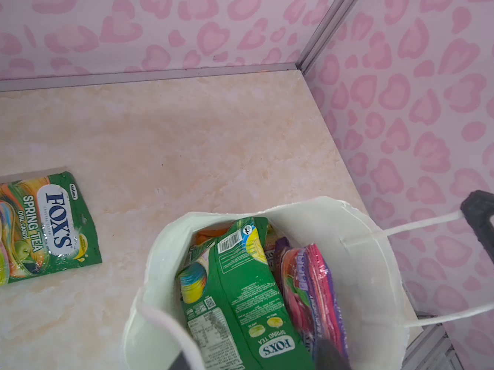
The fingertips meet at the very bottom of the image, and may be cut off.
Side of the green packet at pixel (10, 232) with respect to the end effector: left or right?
The answer is left.
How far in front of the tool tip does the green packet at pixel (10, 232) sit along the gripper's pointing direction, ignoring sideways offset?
22.2 centimeters along the approach axis.
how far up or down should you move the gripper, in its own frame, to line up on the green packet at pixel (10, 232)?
You'd move 8.1 centimeters down.
